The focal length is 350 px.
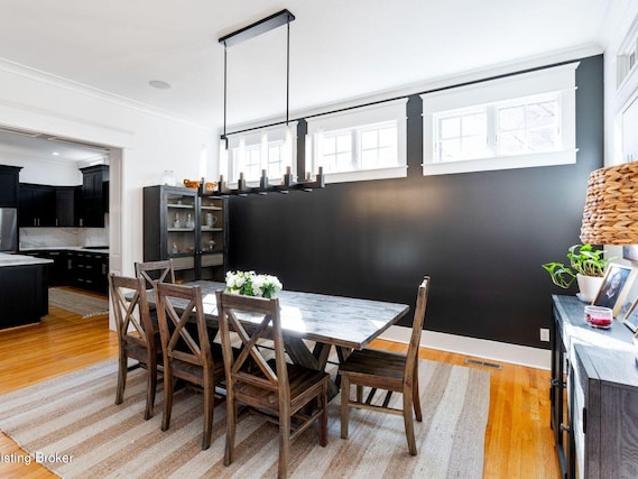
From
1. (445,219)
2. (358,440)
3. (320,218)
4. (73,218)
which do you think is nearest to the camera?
(358,440)

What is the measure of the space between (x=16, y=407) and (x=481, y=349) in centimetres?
398

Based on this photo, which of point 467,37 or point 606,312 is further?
point 467,37

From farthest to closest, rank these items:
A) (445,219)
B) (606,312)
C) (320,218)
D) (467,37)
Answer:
(320,218) > (445,219) > (467,37) > (606,312)

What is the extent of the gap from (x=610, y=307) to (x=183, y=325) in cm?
247

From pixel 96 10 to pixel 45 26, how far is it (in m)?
0.54

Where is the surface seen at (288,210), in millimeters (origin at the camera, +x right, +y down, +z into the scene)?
(-409, -390, 4707)

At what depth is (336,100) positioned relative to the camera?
13.9 feet

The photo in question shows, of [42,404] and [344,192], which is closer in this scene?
[42,404]

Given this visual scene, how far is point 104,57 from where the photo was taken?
312cm

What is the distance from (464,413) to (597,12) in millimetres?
3012

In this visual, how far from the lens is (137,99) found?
4.14 metres

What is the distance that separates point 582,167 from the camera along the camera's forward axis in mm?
3137

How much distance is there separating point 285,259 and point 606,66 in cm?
374

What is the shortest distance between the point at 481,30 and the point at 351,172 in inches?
73.9

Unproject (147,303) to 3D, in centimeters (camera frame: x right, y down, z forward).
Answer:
(-114, 42, 230)

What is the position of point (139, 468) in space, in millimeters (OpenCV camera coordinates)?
(-981, 1248, 1897)

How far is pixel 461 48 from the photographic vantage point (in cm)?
307

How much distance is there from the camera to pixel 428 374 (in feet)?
10.5

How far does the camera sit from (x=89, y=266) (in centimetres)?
667

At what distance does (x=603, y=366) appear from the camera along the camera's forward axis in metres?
1.27

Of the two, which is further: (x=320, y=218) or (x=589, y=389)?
(x=320, y=218)

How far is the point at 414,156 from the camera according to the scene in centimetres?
389
